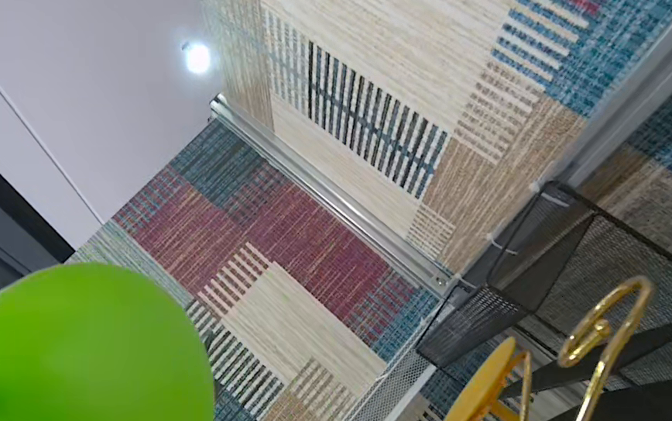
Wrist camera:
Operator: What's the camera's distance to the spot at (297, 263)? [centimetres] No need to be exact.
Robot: 92 centimetres
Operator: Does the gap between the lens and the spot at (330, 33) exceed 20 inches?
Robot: yes
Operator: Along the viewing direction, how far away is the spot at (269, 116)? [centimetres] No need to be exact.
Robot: 95 centimetres
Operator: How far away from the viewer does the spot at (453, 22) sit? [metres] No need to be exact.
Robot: 0.56 metres
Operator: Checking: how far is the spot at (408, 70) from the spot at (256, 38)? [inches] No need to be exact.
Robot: 10 inches
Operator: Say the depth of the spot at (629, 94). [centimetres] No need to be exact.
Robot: 42 centimetres
